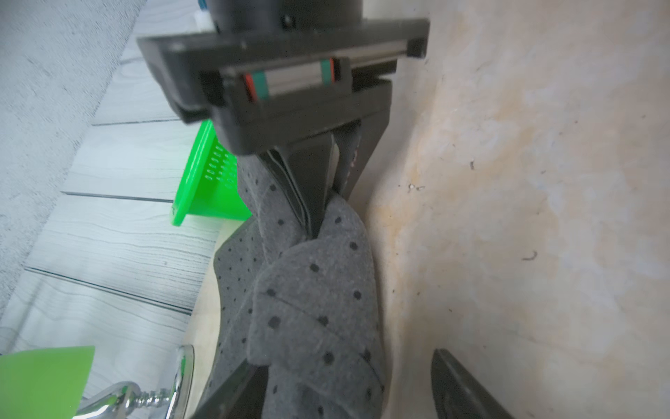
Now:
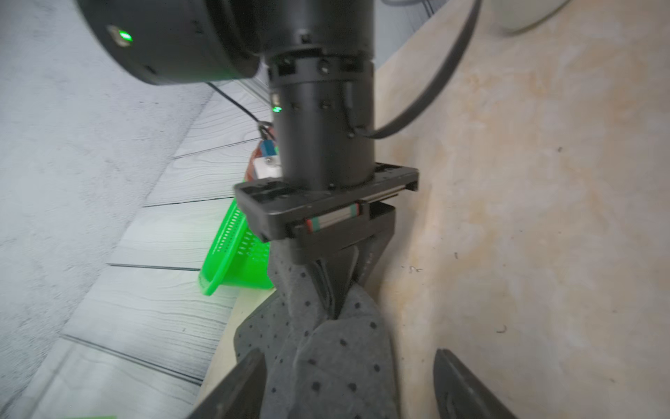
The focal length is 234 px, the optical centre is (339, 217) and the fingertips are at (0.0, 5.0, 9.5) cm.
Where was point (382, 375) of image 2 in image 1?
[364, 303]
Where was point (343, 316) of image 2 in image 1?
[321, 235]
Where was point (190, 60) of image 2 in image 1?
out of view
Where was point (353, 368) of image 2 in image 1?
[325, 298]
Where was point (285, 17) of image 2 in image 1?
out of view
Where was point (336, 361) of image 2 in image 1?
[303, 290]
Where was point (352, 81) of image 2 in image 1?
out of view
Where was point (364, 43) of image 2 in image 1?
out of view
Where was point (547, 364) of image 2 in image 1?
[594, 298]
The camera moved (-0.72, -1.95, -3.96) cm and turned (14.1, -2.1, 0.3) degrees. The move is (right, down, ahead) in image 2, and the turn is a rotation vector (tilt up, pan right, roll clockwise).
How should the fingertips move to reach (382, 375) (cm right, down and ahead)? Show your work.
In image 1: (364, 303)
Lens distortion: small, but non-square pixels can throw off triangulation
Depth by eye ≈ 13.4 cm
Right of the camera ≈ 2.5 cm
Down from the camera ≈ 8.4 cm
Offset = (right, down, depth) − fingertips = (2.5, 8.4, 13.4) − (0.0, 5.0, 9.5) = (2.5, 3.4, 3.9) cm
Is that point where the fingertips would close? no
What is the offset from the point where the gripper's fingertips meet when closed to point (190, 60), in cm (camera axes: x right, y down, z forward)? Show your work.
In image 1: out of view, so can't triangulate
Depth by eye ≈ 11.1 cm
Right of the camera ≈ -7.1 cm
Down from the camera ≈ -7.0 cm
Offset = (right, down, depth) − fingertips = (-7.1, -7.0, 11.1) − (0.0, 5.0, 9.5) = (-7.1, -12.0, 1.6) cm
Is that point where the fingertips would close? no
